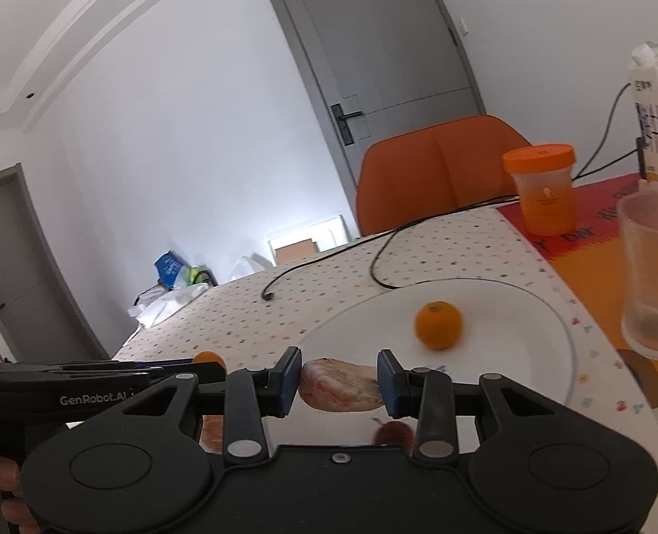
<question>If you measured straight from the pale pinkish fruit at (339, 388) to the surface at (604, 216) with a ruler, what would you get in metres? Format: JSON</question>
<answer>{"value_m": 0.45}</answer>
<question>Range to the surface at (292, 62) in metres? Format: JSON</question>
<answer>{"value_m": 1.52}</answer>
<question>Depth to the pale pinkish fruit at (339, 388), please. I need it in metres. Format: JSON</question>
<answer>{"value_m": 0.11}</answer>
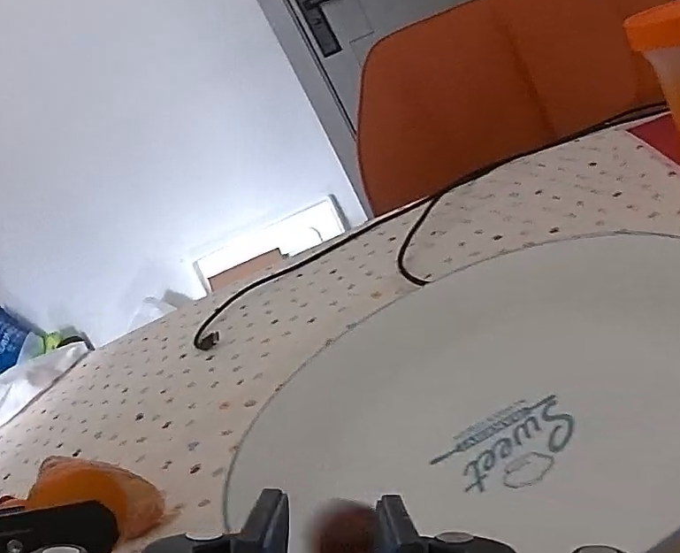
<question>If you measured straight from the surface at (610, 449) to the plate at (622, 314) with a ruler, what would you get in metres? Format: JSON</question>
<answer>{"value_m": 0.07}</answer>
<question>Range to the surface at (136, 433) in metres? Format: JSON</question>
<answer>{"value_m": 0.42}</answer>
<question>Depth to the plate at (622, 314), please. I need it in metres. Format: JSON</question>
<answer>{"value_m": 0.25}</answer>
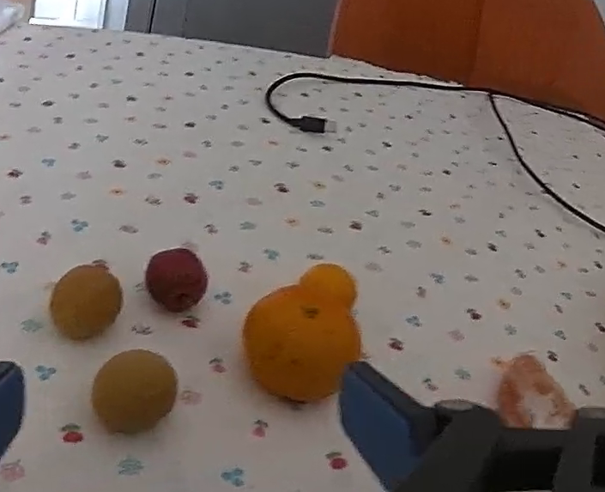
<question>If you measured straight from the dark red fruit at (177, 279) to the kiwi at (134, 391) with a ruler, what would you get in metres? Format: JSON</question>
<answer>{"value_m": 0.06}</answer>
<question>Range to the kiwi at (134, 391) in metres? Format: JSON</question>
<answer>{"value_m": 0.19}</answer>
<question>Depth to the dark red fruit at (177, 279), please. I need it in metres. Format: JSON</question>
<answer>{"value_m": 0.24}</answer>
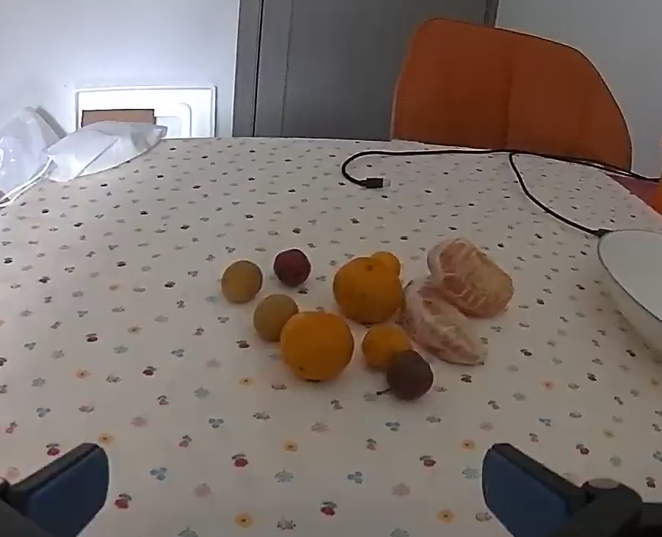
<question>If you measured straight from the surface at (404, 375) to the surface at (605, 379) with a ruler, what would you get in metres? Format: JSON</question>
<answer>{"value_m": 0.14}</answer>
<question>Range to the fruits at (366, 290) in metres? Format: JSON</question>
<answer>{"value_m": 0.34}</answer>
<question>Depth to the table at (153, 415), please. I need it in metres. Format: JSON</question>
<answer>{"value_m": 0.26}</answer>
